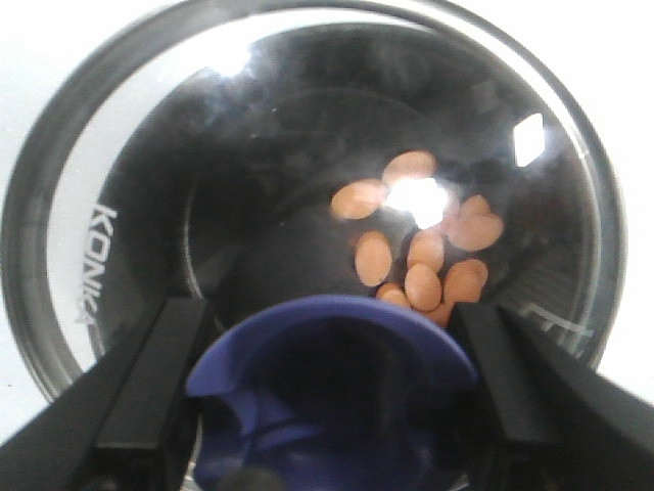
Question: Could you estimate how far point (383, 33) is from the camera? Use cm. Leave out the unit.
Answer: 22.9

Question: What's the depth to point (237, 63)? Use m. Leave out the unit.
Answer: 0.219

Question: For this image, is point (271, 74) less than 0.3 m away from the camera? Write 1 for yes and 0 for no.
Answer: 1

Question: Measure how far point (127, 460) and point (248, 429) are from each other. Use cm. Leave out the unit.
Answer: 2.7

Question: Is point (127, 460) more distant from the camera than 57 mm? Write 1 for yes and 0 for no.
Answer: 1

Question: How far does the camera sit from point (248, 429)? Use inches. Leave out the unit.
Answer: 3.8

